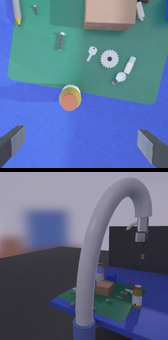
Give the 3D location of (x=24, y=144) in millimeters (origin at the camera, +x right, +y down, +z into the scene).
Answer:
(-159, 160, 354)

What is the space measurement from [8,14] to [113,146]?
0.426 metres

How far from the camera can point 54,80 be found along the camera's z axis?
342mm

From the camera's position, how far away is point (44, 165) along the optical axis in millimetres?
364

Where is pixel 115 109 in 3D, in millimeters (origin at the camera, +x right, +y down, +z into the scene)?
(81, 64, 361)

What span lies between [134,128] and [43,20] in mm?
356

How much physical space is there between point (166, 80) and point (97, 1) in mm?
255

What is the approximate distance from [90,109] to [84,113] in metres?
0.020

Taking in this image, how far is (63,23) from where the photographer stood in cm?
32.9

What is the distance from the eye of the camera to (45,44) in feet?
1.087

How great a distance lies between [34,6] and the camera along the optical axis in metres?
0.314

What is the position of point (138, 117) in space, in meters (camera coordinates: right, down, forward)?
(0.140, 0.086, 0.367)

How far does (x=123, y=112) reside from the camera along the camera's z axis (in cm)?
36.3

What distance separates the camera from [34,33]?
327 mm

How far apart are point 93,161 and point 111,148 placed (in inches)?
2.27

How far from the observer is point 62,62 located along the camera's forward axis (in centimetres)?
33.9

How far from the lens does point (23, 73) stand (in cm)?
33.5
